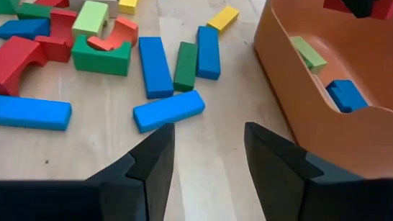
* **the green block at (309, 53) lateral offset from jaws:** 6.3 in to the right
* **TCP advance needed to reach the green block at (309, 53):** 8.9 in
